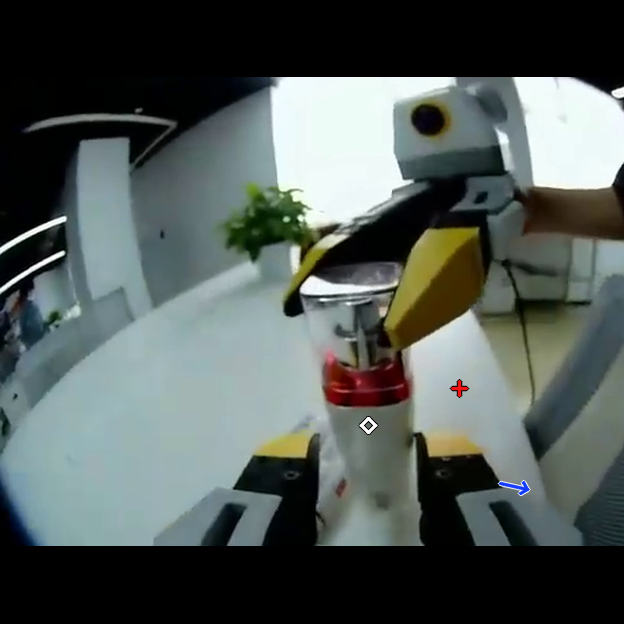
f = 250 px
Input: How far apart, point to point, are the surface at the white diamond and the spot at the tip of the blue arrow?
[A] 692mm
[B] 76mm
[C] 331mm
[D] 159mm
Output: D
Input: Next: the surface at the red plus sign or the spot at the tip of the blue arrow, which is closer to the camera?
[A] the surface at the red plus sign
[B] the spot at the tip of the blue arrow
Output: B
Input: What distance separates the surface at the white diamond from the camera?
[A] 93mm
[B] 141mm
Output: A
